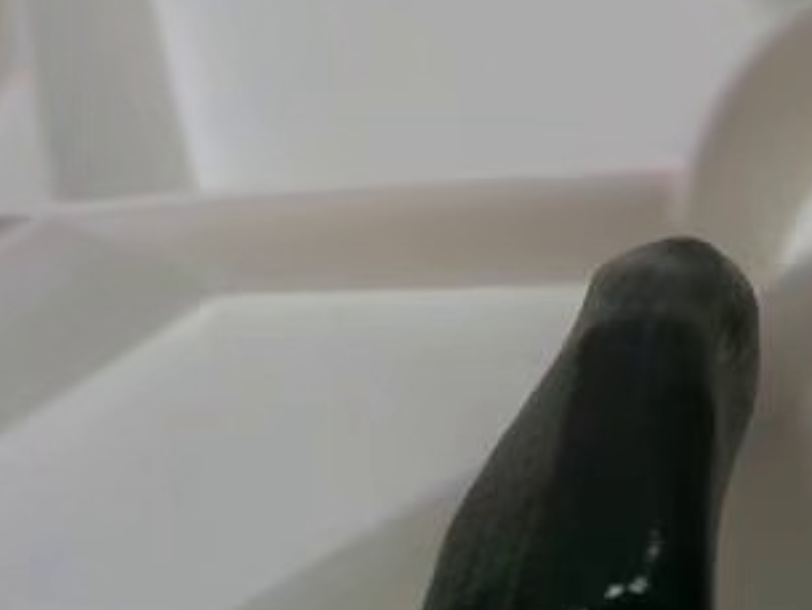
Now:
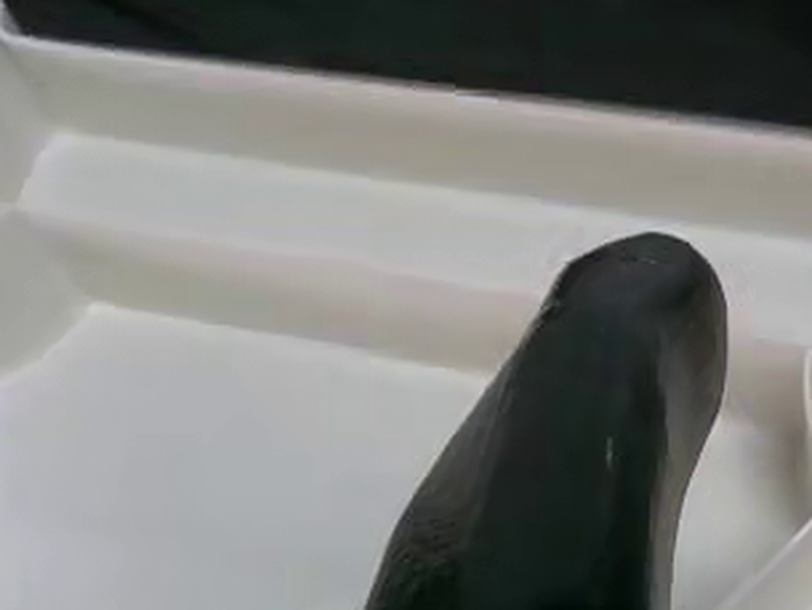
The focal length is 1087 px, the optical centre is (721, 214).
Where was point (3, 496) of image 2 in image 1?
out of view
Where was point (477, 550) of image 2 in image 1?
on the gripper
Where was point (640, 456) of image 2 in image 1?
on the gripper
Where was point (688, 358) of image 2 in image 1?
on the gripper
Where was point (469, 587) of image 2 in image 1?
on the gripper
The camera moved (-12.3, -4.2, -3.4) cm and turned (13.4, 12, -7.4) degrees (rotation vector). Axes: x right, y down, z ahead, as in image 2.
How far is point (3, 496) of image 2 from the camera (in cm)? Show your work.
Match in image 1: out of view, so can't triangulate
Depth ≈ 22.3 cm
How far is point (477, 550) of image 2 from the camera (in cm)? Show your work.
Match in image 1: it moves with the camera, so can't triangulate
Depth ≈ 6.0 cm
